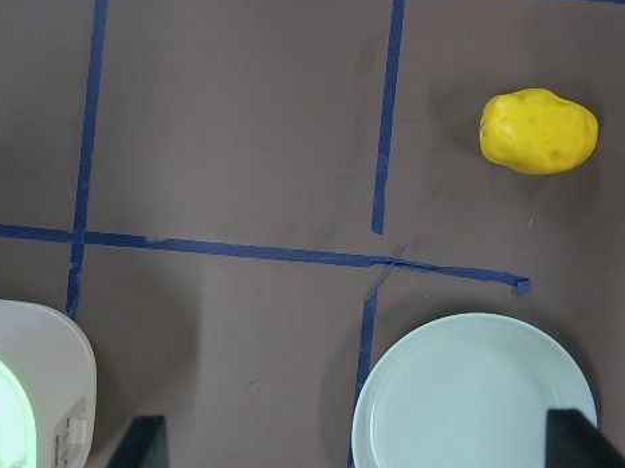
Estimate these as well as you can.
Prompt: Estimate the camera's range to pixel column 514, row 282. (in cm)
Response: Around 52.4 centimeters.

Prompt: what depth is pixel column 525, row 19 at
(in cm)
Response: I'd estimate 50.7 centimeters.

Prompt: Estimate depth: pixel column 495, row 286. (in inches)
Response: Depth: 20.6 inches.

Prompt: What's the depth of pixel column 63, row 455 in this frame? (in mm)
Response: Close to 414 millimeters.

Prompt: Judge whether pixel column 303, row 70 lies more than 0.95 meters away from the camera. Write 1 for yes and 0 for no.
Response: 0

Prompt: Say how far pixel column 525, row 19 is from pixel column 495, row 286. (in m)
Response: It's about 0.224 meters.

